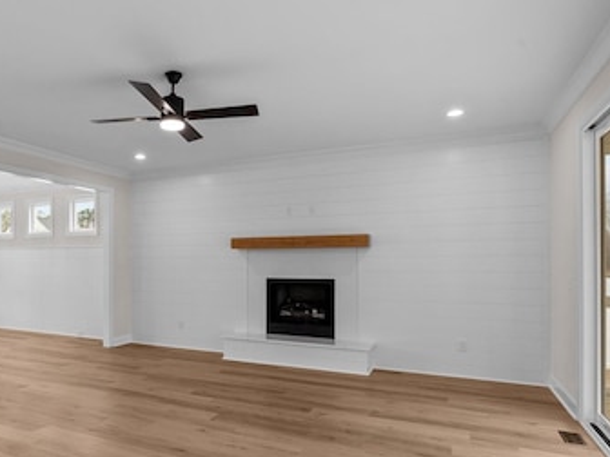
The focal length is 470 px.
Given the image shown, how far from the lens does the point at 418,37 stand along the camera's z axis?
3217 mm

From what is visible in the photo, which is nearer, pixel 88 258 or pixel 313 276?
pixel 313 276

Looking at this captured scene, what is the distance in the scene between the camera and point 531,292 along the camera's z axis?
539cm

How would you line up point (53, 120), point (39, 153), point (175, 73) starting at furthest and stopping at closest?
point (39, 153) → point (53, 120) → point (175, 73)

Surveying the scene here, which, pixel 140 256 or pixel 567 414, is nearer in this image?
pixel 567 414

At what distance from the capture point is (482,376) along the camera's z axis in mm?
5441

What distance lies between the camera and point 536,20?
3.18m

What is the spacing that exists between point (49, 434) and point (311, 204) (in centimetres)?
409

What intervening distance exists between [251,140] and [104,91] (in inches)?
79.8

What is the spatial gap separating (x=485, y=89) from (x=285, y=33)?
1992mm

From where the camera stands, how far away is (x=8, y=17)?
2.48m

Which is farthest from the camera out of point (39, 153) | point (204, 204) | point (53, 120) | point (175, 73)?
point (204, 204)

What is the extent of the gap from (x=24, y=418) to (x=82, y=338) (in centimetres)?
406

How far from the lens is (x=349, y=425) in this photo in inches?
145

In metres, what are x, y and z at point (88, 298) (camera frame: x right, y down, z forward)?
(-3.63, 1.16, 7.13)

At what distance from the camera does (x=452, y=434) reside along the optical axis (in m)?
3.63

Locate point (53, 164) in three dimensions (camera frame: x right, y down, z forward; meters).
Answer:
(-3.23, -0.84, 5.52)

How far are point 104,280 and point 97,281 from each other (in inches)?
17.1

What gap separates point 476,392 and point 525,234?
1.73 metres

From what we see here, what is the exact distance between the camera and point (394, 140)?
574cm

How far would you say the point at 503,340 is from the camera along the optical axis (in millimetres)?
5417

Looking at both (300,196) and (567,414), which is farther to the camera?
(300,196)

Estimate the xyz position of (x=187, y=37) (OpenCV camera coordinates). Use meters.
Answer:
(-0.75, -1.18, 2.92)
